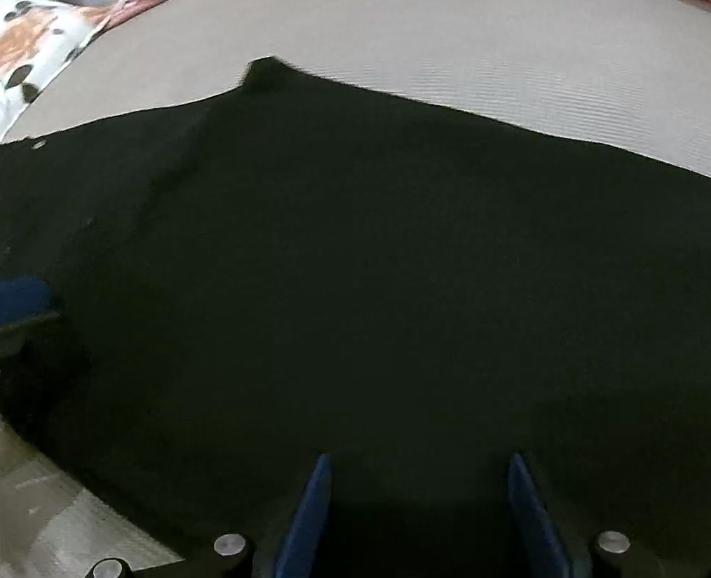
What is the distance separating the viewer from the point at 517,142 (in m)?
0.176

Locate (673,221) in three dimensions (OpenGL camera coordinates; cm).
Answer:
(12.8, 3.3, -14.2)

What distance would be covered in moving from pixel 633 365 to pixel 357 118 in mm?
162

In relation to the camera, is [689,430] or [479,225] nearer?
[689,430]

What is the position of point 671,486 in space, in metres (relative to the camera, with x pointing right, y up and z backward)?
(0.098, -0.060, -0.098)

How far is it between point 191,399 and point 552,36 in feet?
0.957

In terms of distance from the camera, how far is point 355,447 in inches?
5.12

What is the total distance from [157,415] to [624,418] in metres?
0.169

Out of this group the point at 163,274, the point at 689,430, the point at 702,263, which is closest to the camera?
the point at 689,430

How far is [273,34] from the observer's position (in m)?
0.301

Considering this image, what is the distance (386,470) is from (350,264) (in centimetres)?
7.5

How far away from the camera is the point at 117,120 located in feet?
0.906

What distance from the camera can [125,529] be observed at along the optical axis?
5.38 inches

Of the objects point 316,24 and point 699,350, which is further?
point 316,24

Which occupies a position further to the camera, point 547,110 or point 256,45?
point 256,45

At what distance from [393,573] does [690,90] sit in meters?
0.299

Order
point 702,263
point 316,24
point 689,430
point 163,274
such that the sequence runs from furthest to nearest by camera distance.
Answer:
point 316,24, point 163,274, point 702,263, point 689,430

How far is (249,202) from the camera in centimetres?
18.8

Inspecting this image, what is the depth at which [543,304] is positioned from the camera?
5.40 inches

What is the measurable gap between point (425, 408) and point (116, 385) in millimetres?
130

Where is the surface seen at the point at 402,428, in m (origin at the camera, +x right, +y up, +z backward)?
(0.014, -0.043, -0.129)

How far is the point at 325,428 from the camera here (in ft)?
0.444

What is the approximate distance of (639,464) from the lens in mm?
105
